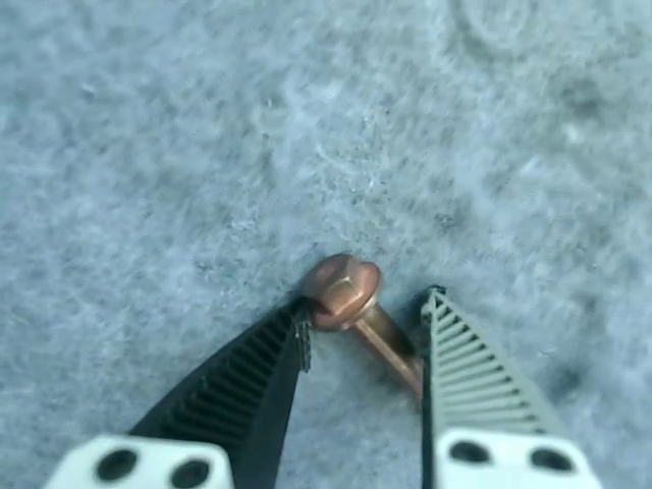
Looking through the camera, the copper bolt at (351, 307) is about 4.3 inches away.
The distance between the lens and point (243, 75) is 3.9 inches.
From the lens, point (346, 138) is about 4.2 inches away.
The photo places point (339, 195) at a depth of 4.3 inches.
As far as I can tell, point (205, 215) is 4.2 inches from the camera.
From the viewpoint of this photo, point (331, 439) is 5.1 inches away.
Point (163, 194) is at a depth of 4.1 inches.
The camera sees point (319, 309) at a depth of 4.3 inches.
